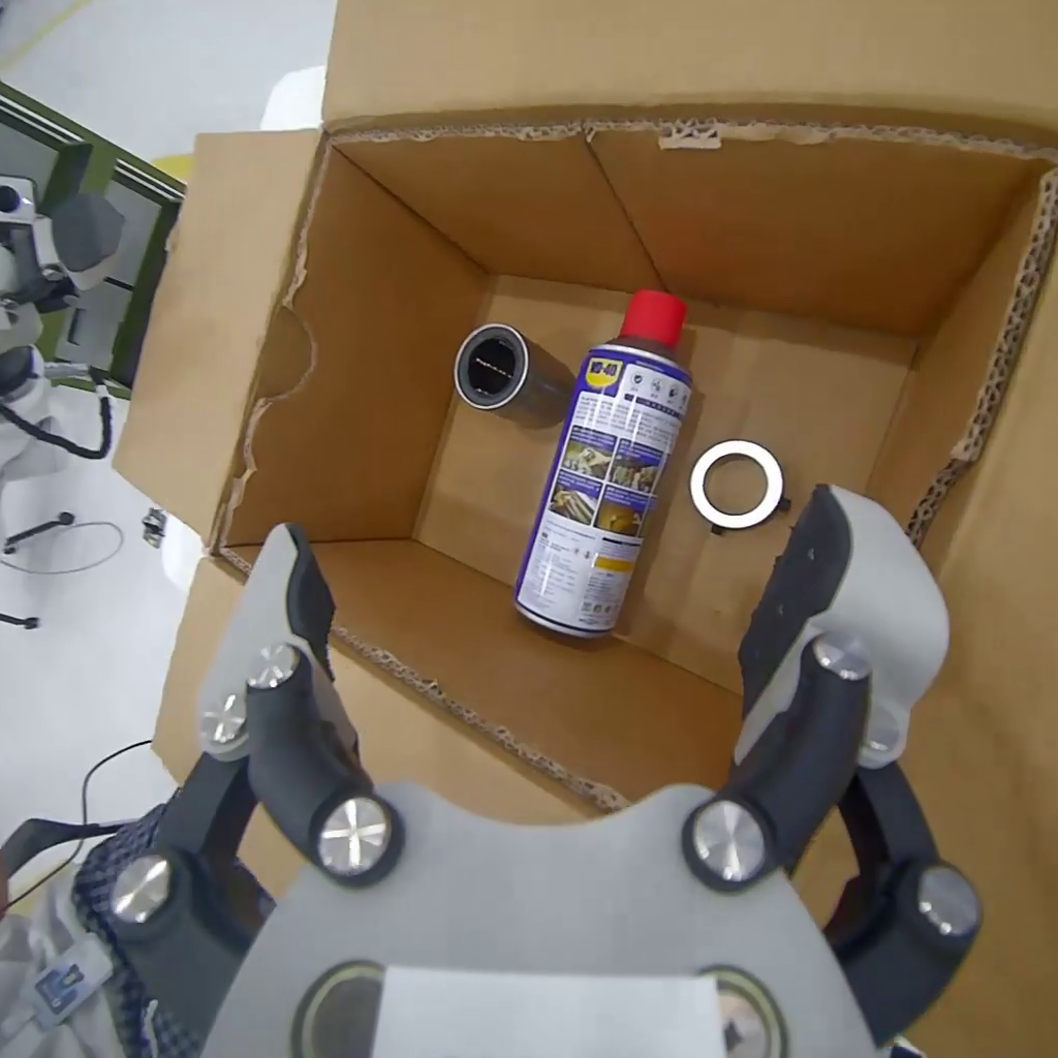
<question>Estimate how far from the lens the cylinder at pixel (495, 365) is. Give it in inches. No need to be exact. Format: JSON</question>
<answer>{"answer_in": 12}</answer>
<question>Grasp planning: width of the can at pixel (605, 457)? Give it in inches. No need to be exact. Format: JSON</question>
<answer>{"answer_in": 2}</answer>
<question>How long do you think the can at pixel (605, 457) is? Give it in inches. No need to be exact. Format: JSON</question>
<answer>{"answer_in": 8}</answer>
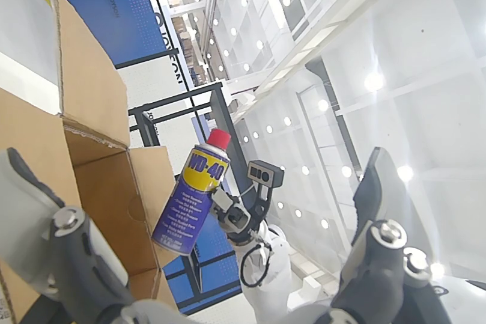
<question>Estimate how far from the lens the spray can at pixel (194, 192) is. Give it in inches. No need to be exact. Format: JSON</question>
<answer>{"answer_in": 17}</answer>
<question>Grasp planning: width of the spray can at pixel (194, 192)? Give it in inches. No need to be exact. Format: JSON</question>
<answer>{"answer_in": 2}</answer>
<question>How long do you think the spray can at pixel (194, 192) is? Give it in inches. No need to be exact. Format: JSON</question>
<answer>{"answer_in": 8}</answer>
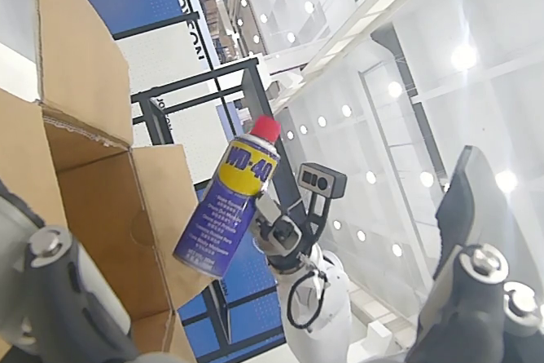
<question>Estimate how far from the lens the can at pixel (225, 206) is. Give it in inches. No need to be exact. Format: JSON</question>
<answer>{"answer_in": 17}</answer>
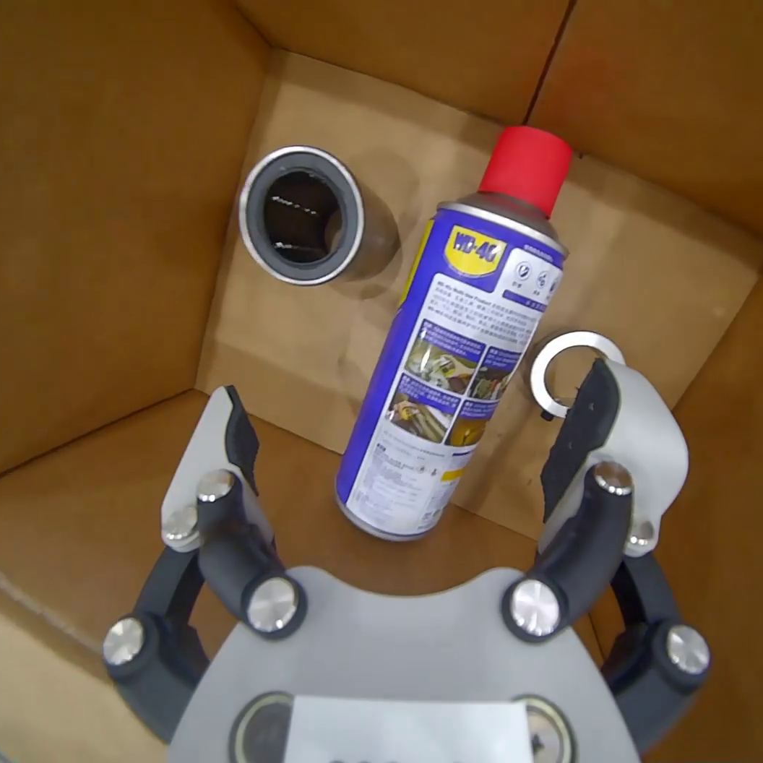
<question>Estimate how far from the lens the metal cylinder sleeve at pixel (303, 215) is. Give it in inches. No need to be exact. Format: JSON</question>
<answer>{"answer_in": 6}</answer>
